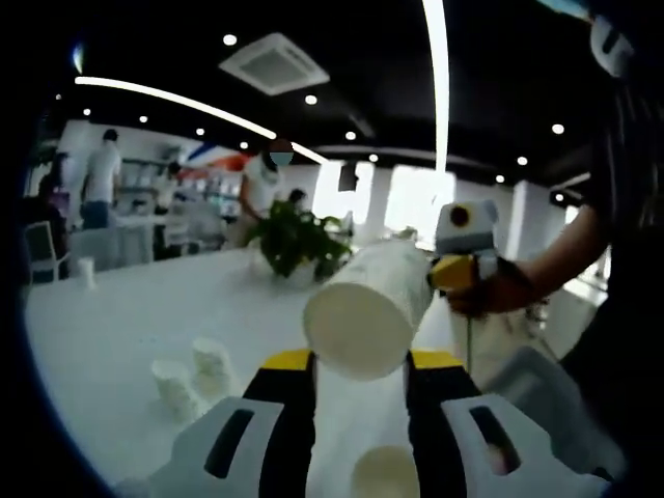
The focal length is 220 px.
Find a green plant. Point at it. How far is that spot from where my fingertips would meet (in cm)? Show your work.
Where the fingertips would meet: pixel (350, 339), depth ≈ 12.4 cm
Green plant: pixel (296, 238), depth ≈ 68.2 cm
Forward = object depth − fingertip depth = 68.2 − 12.4 = 55.8 cm
Right of the fingertips ≈ -18.1 cm
Down from the fingertips ≈ -10.3 cm
Distance = √(forward² + right² + down²) = √(55.8² + (-18.1)² + (-10.3)²) = 59.6 cm
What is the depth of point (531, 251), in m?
3.565
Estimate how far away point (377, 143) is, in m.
4.385
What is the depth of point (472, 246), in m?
0.230
